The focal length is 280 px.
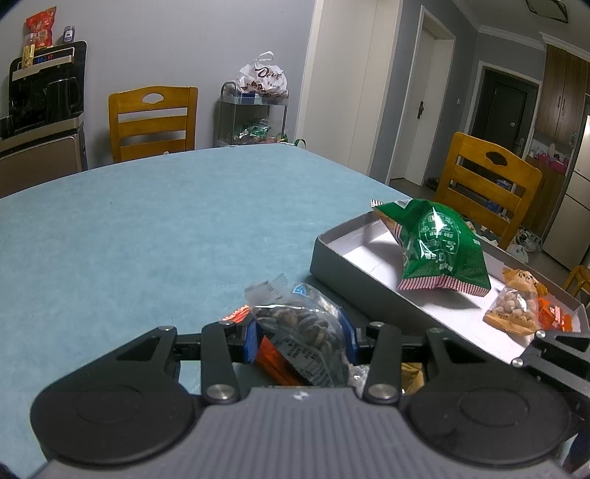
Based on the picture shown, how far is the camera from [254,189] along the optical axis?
40.2cm

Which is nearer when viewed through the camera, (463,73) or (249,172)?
(249,172)

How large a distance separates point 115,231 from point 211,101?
4.104 feet

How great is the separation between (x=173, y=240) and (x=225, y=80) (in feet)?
4.300

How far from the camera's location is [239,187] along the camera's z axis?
0.400 m

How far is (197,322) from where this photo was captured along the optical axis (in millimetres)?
185

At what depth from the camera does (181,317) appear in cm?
18.6

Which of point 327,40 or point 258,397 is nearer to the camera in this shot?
point 258,397

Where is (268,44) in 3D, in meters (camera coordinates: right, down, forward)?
(-0.172, -1.124, 1.221)

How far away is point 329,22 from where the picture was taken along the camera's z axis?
4.630 ft

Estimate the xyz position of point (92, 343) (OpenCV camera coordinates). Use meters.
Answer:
(-0.148, 0.070, 0.145)

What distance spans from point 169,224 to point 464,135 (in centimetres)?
110.5

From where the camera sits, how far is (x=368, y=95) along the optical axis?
199.2 cm

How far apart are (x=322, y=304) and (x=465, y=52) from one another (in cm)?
388.5

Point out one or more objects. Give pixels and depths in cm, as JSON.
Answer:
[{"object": "peanut packet", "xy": [514, 310], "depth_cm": 20.3}, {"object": "blue table", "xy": [148, 228], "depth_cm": 27.4}, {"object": "snack bag", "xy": [253, 131], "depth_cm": 134.3}]

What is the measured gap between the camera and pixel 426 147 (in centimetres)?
287.5

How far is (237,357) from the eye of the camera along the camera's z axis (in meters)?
0.092

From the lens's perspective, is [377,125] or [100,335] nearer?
[100,335]
